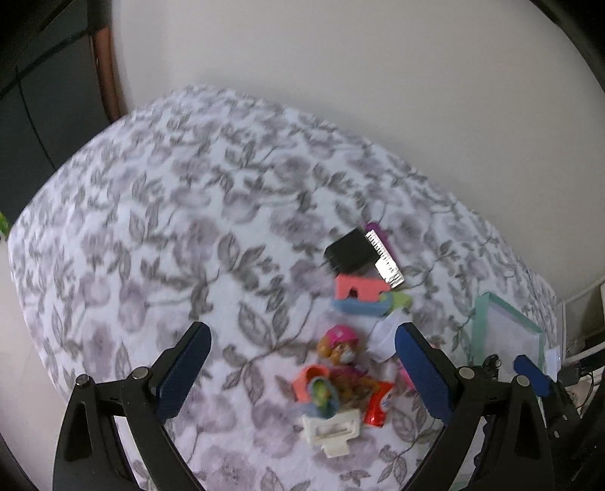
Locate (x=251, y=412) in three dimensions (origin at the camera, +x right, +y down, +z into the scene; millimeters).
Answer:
(-50, 154, 193)

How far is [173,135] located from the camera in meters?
0.37

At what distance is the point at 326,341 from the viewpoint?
21.4 centimetres

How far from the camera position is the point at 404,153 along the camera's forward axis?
426 mm

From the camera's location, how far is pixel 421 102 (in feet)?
1.07

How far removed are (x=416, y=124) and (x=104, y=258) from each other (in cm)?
58.6

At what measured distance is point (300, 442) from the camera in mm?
184

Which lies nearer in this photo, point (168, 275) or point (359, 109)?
point (168, 275)

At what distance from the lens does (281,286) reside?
26.2 centimetres

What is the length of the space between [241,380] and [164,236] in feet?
0.66

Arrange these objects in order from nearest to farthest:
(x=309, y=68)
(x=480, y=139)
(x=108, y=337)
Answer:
(x=108, y=337)
(x=480, y=139)
(x=309, y=68)

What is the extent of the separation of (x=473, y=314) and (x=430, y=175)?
301mm

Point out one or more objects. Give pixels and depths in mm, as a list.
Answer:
- small pink-hatted figurine [339,346]: 210 mm

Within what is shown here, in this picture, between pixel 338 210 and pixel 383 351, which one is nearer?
pixel 383 351

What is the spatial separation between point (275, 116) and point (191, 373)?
50.1 centimetres

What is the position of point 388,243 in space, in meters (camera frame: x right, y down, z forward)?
(0.120, -0.023, 0.305)

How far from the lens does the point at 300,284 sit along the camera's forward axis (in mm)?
267

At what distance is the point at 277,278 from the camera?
266 millimetres
